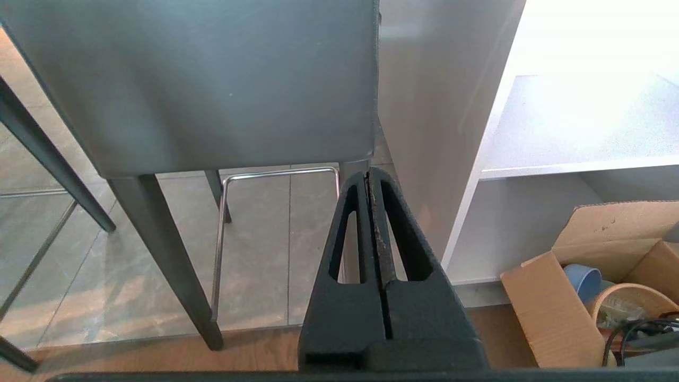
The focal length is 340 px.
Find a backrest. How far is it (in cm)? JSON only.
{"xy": [199, 84], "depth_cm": 37.2}
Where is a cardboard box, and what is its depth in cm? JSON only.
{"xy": [614, 232], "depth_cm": 70.7}
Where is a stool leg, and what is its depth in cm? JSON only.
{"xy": [138, 191], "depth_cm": 47.9}
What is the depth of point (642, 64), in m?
0.805
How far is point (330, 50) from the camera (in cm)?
36.2
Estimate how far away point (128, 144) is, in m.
0.417
